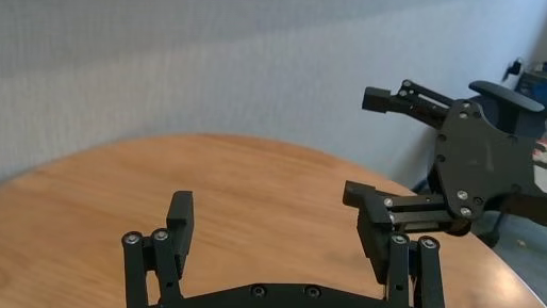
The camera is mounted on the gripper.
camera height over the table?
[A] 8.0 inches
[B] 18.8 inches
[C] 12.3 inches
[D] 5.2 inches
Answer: C
